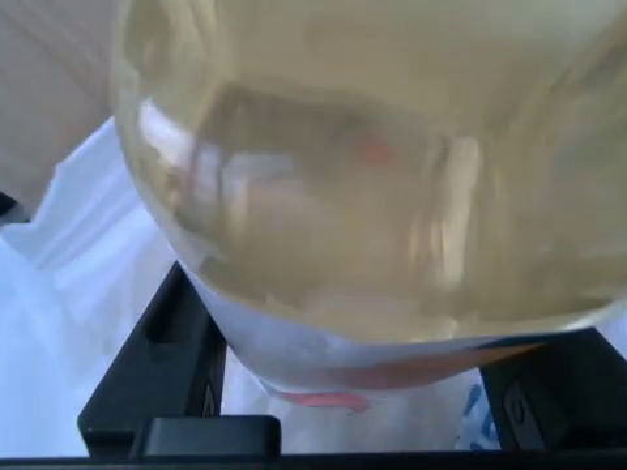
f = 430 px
Compare the depth of the surface at (59, 236) and the surface at (25, 140). Which is farther?

the surface at (25, 140)

Which is more close to camera, the surface at (22, 25) or the surface at (102, 201)?

the surface at (102, 201)

What is the direct line distance between the surface at (22, 25) and the surface at (46, 286)? Roughly is fine.

0.31 meters

depth of the surface at (84, 282)
Roughly is fine.

0.19 meters

Using depth, how far is the surface at (59, 236) from the surface at (29, 238)? Roughly is fine.

0.01 meters

